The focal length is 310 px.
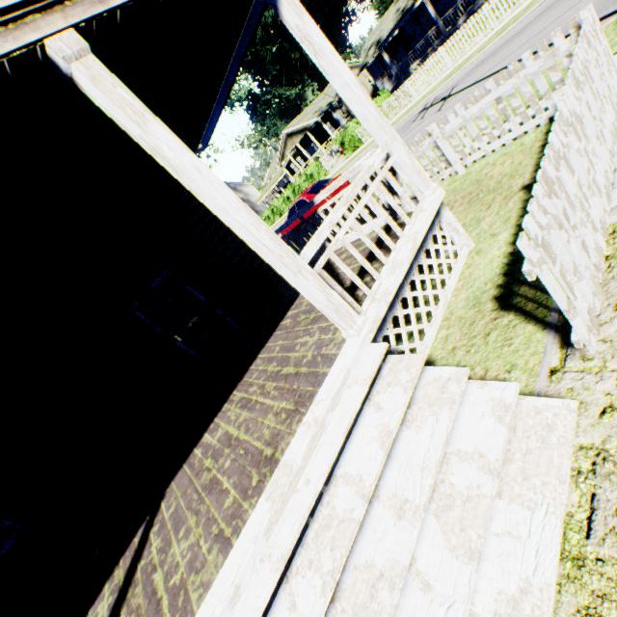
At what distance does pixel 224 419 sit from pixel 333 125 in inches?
1760

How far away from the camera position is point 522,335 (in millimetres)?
3129

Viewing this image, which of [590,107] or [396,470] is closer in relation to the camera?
[396,470]

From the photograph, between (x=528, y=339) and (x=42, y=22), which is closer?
(x=42, y=22)

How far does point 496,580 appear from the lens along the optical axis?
1.91 meters

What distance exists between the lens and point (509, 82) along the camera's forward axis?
5211 millimetres

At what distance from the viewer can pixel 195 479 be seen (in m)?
4.03

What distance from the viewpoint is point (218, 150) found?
160 feet

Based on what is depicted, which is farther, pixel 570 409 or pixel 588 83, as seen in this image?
pixel 588 83

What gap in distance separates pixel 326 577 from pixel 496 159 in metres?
7.19

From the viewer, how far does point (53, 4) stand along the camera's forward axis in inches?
88.6

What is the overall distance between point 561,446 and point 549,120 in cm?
595

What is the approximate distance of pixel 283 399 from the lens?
3.72 metres

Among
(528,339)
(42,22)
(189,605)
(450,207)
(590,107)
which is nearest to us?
(42,22)

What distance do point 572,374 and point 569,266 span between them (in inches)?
34.8

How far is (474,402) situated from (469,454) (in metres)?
0.44

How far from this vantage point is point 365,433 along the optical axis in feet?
8.79

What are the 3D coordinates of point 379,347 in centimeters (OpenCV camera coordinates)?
(69, 38, 302)

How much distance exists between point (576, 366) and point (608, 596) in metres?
1.51

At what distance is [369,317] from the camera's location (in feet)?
11.0

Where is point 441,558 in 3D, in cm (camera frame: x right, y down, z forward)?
(87, 164, 202)

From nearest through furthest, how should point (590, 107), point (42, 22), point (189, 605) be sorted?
point (42, 22)
point (189, 605)
point (590, 107)

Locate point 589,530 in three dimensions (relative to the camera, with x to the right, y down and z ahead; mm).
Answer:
(1715, 1356, 1883)
